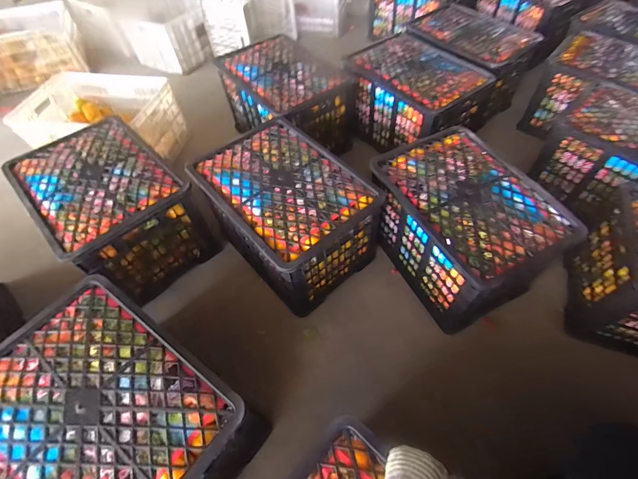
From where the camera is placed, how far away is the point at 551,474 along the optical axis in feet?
2.39

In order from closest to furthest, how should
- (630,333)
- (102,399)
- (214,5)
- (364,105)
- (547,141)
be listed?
(102,399) < (630,333) < (547,141) < (364,105) < (214,5)

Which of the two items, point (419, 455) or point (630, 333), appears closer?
point (419, 455)

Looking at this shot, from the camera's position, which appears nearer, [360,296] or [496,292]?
[496,292]

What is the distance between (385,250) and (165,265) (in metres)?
0.71

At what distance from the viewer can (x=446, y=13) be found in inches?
60.30

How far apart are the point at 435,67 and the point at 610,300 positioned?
99.6 cm

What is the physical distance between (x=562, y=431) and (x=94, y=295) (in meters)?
1.11

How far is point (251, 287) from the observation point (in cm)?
108.8

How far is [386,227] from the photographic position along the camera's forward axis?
3.527 ft

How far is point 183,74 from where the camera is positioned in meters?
1.98

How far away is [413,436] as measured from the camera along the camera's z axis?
0.94m

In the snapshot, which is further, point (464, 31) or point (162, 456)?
point (464, 31)

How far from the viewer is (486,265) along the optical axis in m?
0.74

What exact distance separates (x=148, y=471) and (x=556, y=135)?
55.41 inches

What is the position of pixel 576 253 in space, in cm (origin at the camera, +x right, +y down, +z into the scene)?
(86.2, 4.9, 103.3)

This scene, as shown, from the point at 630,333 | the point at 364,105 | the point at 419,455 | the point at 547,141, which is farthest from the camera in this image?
the point at 364,105

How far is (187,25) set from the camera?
6.051 ft

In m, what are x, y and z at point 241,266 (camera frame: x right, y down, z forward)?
(-0.256, 0.093, 1.135)

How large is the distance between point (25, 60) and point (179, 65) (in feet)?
2.40

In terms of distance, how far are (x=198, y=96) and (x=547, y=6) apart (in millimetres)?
2001

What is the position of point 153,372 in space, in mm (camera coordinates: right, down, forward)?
(-316, 257, 654)

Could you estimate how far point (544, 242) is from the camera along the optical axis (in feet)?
2.54
